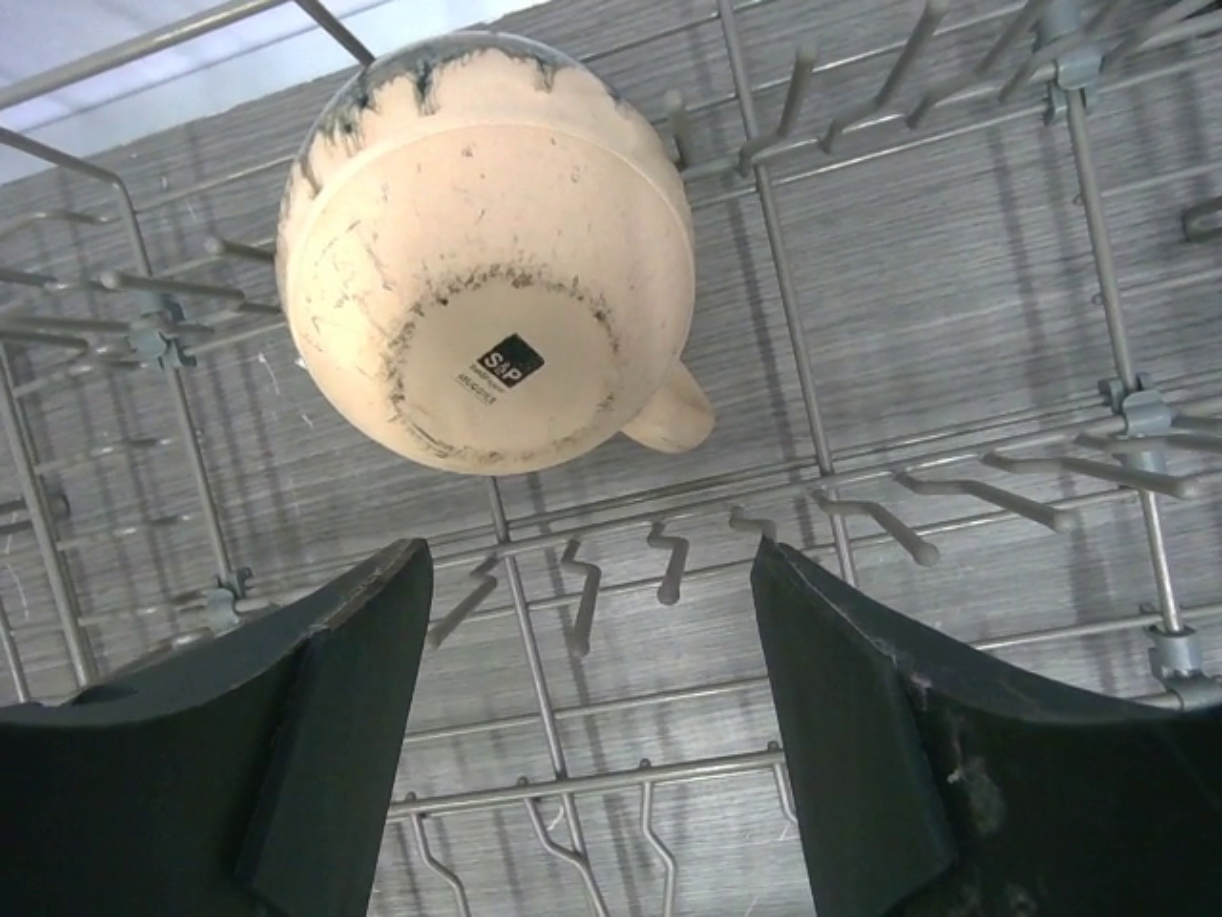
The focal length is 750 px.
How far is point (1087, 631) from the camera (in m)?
0.253
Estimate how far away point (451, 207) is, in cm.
14.2
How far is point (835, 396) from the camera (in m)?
0.267
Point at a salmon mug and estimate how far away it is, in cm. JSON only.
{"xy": [485, 256], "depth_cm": 14.5}
